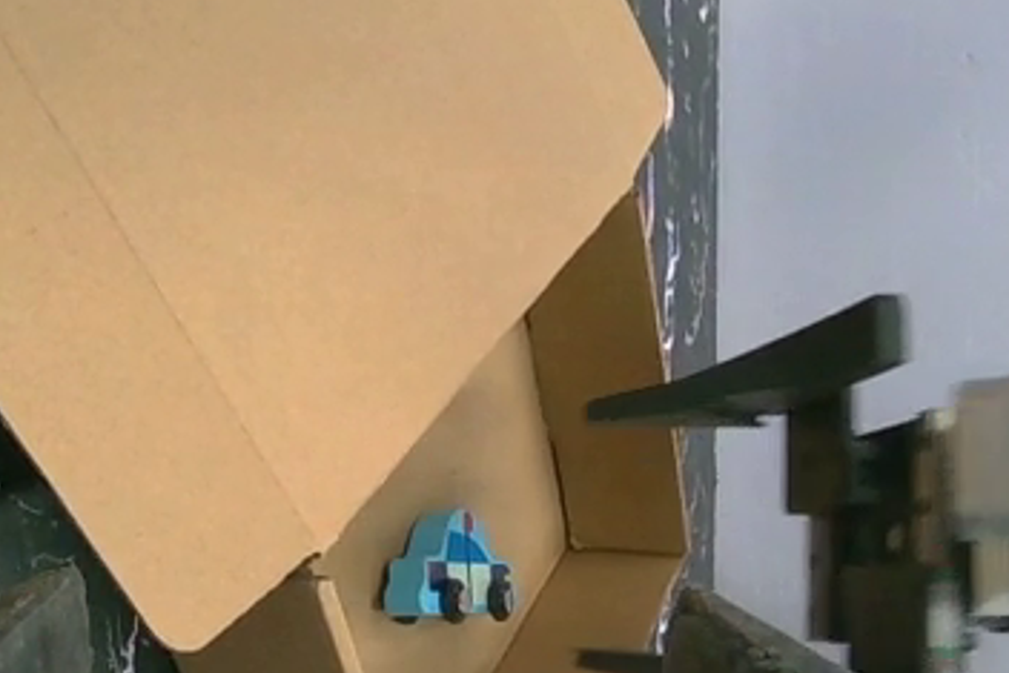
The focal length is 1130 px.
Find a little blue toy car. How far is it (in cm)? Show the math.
Pixel: (445, 574)
Edge pixels: (447, 514), (450, 620)
Apparent span = sqrt((450 - 447)^2 + (620 - 514)^2) = 106 px
Actual span: about 3.9 cm
Depth = focal length * actual span / apparent span = 1130 * 3.9 / 106 = 41.6 cm
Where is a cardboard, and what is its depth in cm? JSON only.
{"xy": [227, 87], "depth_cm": 27.4}
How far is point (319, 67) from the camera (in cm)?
30.5
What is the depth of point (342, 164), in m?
0.303
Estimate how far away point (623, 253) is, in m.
0.465
